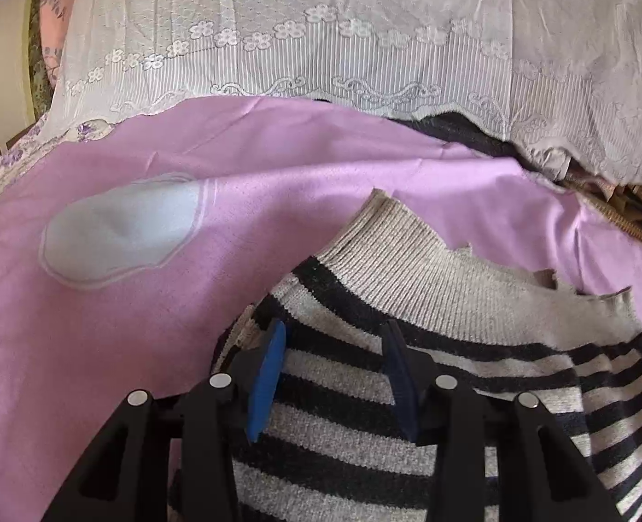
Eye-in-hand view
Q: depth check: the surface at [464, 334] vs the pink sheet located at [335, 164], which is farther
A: pink sheet located at [335, 164]
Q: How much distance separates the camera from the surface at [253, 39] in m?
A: 0.36
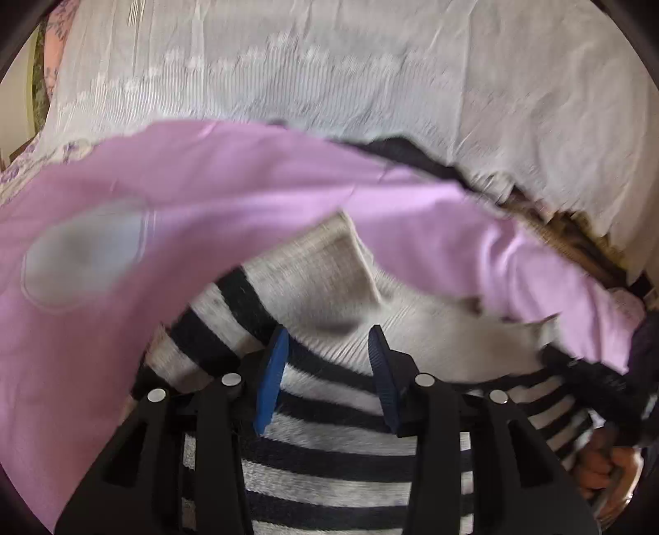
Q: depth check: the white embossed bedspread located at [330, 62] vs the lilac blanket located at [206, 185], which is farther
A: white embossed bedspread
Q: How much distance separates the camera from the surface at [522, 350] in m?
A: 0.17
